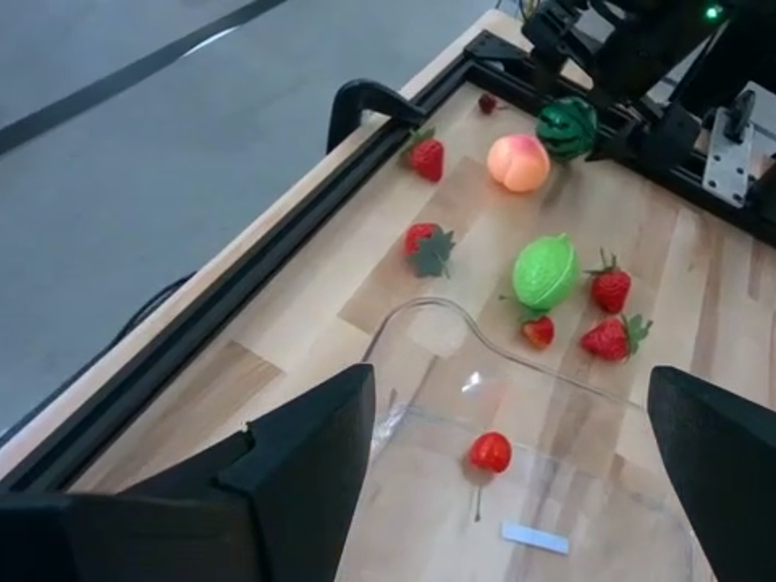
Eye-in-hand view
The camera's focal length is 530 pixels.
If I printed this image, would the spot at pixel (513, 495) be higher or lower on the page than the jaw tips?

Lower.

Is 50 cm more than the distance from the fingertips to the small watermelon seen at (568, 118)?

Yep.

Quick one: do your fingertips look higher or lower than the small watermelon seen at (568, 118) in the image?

Lower.

